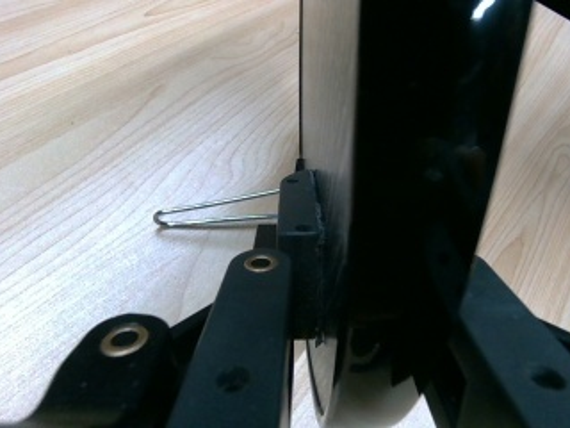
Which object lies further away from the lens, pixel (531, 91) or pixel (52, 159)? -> Pixel (531, 91)
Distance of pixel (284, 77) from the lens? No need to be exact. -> 274 mm
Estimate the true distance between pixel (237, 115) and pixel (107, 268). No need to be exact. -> 121 mm
